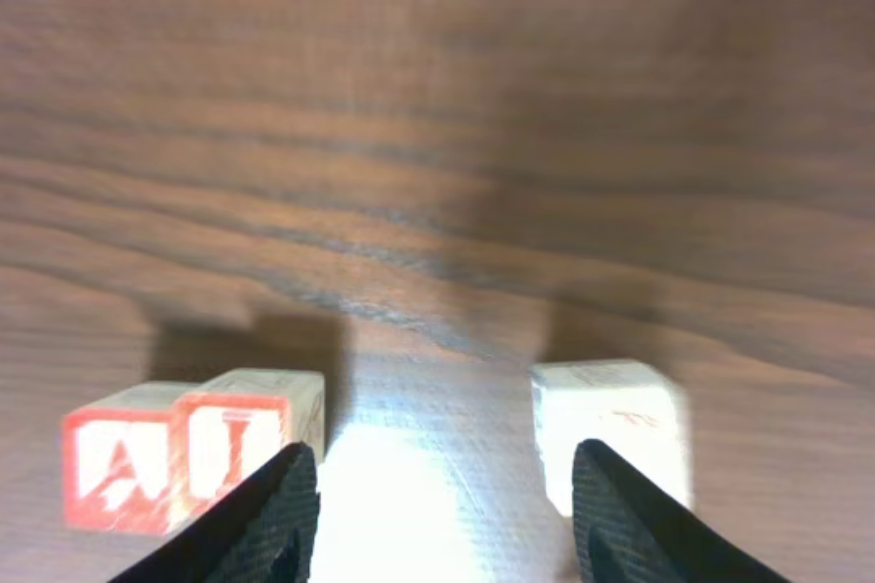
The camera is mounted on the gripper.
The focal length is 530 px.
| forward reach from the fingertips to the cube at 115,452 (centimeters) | 3.3 |
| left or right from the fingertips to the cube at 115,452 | left |
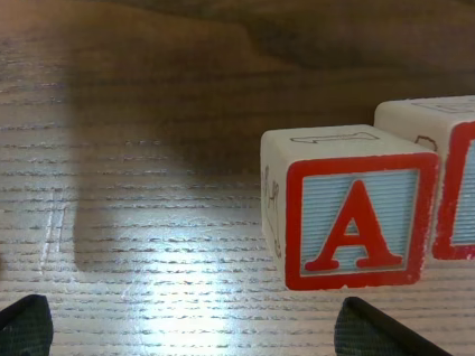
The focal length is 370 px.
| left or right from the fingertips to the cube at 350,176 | right |
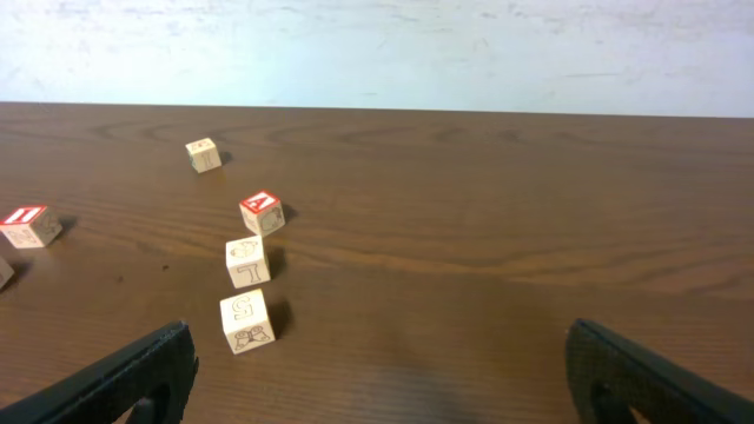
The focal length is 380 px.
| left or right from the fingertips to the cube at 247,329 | left |
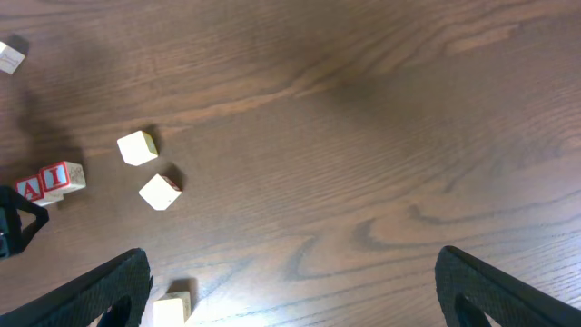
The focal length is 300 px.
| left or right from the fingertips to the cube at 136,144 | left |
